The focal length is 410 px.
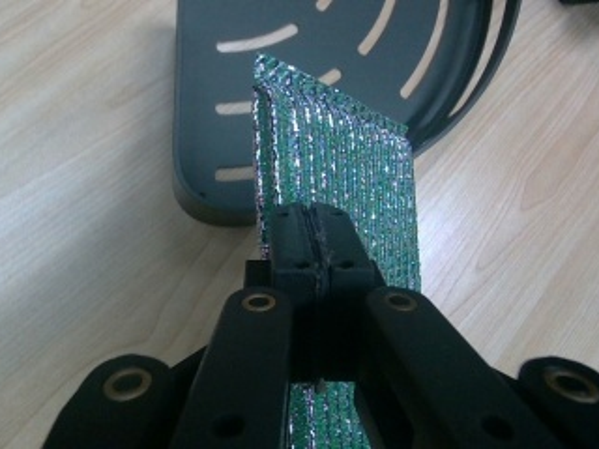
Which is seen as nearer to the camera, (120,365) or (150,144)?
(120,365)

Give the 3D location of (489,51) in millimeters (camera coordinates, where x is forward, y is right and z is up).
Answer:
(304, 137, 125)

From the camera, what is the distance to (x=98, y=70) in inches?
8.60

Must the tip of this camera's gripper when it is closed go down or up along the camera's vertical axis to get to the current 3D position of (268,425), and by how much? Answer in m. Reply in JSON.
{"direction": "down", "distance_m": 0.017}

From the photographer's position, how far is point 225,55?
24.2cm

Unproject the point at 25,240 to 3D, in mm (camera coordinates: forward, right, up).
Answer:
(193, -138, -8)

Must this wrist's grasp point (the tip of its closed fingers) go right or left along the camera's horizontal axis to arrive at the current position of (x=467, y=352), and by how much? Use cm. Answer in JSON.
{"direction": "right", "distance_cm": 2.4}

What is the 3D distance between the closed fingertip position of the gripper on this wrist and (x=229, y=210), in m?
0.088

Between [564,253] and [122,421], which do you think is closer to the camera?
[122,421]

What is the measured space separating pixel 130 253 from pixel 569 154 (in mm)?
312

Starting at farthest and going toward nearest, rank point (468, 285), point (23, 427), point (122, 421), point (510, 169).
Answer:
point (510, 169) → point (468, 285) → point (23, 427) → point (122, 421)

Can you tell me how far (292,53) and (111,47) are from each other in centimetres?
10.8

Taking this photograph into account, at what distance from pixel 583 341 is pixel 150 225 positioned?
290 millimetres

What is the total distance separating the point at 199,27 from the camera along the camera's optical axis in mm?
240

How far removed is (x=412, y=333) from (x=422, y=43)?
0.270 meters

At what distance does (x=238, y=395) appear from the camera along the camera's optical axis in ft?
0.174

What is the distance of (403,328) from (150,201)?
0.179 m

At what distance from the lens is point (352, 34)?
0.272 meters

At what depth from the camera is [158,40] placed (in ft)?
0.761

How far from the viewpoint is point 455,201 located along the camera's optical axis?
275 mm

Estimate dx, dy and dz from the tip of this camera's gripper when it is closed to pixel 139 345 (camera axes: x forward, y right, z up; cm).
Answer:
(8.8, -8.3, -5.4)

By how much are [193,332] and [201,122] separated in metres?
0.117

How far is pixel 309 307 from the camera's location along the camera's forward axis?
0.084 metres

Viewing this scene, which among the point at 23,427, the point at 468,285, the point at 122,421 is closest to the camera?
the point at 122,421

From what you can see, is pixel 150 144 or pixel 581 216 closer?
pixel 150 144

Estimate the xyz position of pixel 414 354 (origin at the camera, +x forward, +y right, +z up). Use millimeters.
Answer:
(62, 17, -19)

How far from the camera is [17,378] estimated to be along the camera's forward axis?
0.183 meters
